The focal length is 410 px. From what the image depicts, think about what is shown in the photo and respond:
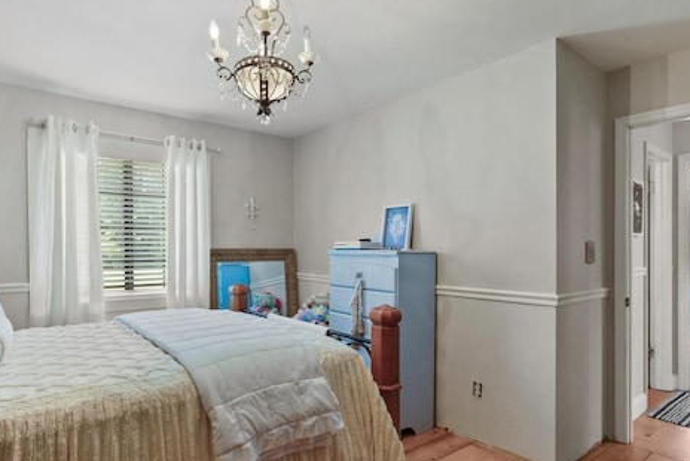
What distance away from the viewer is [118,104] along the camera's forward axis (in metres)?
3.20

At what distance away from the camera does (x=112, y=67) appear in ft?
8.32

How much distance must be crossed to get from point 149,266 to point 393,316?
2.34m

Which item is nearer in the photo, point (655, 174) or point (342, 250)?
point (342, 250)

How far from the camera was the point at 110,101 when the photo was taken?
3.13 m

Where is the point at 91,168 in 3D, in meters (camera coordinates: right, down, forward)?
(-1.94, -0.47, 2.98)

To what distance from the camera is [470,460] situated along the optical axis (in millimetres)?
2548

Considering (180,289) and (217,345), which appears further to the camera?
(180,289)

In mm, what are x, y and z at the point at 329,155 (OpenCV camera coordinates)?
(-167, -710, 3943)

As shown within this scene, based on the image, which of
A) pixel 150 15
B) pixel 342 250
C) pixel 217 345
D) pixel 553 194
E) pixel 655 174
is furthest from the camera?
pixel 655 174

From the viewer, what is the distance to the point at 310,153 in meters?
4.17

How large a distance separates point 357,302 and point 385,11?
1804 millimetres

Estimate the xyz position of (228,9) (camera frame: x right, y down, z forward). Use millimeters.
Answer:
(-578, -1078, 1992)

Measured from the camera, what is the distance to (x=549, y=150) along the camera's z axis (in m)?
2.49

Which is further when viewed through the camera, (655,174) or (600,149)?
(655,174)

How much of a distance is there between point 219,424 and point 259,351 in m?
0.32

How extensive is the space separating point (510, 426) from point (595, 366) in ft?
2.24

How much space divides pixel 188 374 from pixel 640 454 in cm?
282

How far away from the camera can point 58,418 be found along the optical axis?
1.13m

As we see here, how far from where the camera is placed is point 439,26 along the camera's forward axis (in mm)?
2265

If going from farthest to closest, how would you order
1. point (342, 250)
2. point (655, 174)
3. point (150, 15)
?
point (655, 174) → point (342, 250) → point (150, 15)

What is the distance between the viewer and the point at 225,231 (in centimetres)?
382

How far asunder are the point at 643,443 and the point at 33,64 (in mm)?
4581
